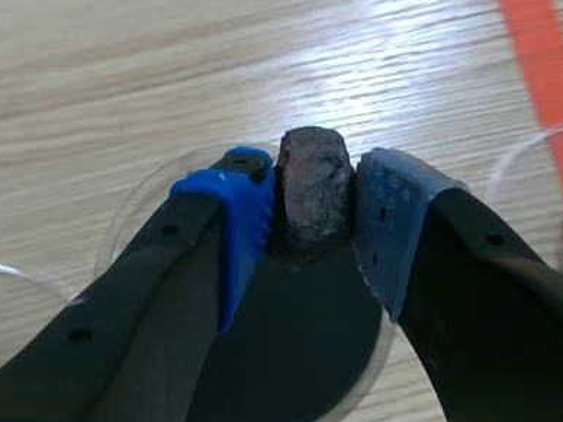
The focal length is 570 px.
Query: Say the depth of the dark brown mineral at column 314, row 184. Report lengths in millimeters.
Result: 133 mm
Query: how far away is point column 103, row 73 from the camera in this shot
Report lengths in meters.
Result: 0.191 m
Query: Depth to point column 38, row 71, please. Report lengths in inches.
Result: 7.5 in
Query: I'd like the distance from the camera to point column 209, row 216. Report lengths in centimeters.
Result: 11.0 cm
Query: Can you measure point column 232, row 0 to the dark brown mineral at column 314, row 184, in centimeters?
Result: 9.9 cm
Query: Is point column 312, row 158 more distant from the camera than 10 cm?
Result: yes
